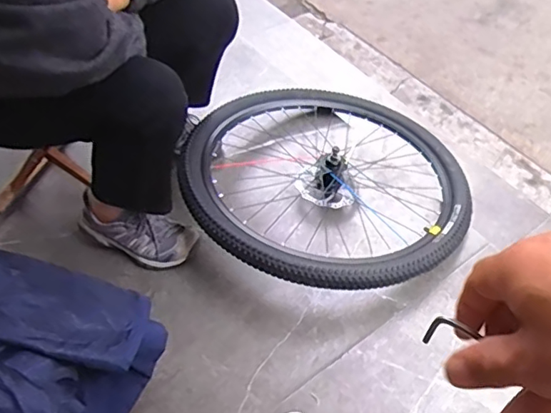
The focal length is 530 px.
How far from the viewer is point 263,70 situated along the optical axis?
156.1 centimetres

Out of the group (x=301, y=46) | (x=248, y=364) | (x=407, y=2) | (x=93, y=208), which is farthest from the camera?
(x=407, y=2)

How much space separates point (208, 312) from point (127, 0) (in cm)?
57.5

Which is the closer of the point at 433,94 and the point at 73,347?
the point at 73,347

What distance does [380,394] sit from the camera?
36.87 inches

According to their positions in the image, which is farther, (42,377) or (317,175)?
(317,175)

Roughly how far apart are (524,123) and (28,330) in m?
1.55

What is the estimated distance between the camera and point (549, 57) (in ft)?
6.25

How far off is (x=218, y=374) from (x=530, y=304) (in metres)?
0.86

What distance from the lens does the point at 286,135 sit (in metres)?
1.36

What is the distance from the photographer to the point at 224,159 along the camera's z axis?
136.3 centimetres

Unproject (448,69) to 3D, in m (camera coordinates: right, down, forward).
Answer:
(0.644, -0.503, 1.906)

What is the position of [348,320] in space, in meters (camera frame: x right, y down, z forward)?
(0.150, 0.228, 1.038)

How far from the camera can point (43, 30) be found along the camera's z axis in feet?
2.38

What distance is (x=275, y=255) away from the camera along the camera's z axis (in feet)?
3.27

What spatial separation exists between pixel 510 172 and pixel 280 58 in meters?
0.81

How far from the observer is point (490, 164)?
1.62 metres

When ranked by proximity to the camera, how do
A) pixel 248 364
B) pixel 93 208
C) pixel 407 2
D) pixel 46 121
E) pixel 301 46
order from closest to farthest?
pixel 46 121, pixel 248 364, pixel 93 208, pixel 301 46, pixel 407 2

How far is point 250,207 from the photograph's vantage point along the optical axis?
45.02 inches

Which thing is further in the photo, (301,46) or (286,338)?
(301,46)

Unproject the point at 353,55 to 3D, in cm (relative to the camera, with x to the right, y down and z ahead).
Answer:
(30.1, -55.4, 197.2)

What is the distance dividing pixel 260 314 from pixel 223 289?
0.10 metres

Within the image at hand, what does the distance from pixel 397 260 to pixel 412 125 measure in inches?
18.68
